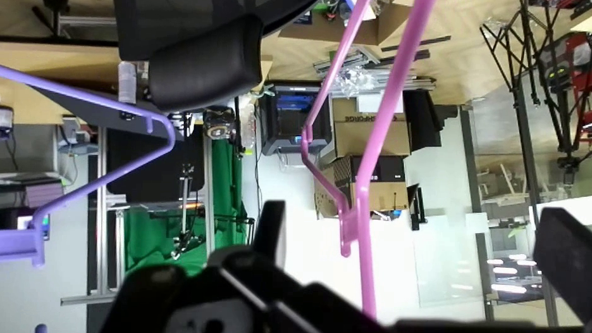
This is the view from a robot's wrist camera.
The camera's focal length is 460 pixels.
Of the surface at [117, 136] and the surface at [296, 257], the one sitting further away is the surface at [296, 257].
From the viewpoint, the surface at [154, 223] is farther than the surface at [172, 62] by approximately 3.10 m.
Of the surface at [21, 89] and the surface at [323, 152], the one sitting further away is the surface at [323, 152].
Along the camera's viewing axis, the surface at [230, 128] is 1.83 m out.
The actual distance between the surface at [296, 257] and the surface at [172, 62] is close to 3.51 m.
